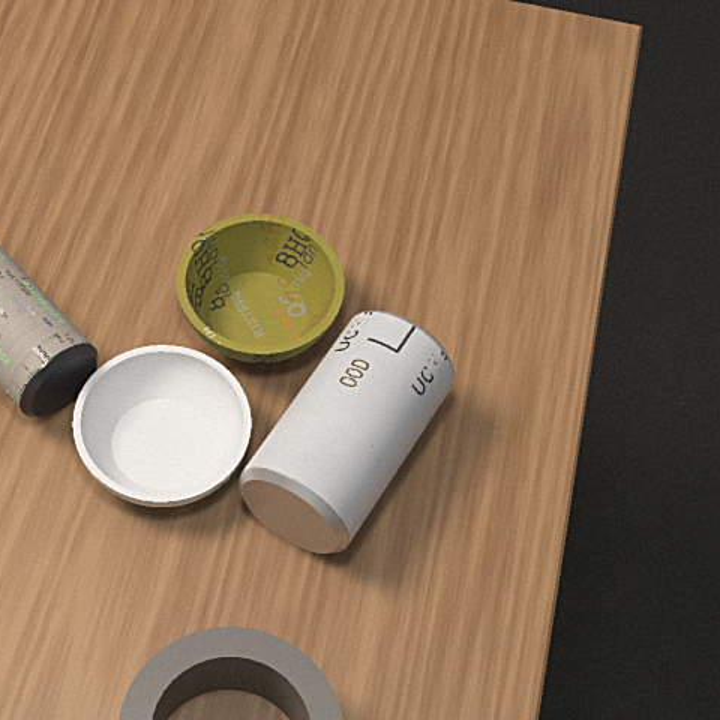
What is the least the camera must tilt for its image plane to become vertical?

59°

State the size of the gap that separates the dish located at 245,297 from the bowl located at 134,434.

6 mm

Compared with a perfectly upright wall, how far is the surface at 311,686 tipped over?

90°

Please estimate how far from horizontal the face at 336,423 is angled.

1°

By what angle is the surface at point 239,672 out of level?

90°

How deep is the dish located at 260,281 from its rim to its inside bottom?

32 mm

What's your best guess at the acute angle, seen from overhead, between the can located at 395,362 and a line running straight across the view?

60°

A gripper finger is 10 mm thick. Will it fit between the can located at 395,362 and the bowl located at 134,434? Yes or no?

no

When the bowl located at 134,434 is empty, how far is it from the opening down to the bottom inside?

26 mm

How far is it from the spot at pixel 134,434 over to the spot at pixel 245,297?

108 mm

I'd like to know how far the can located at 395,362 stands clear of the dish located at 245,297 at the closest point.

8 mm

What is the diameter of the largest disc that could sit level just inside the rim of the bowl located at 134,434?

88 mm

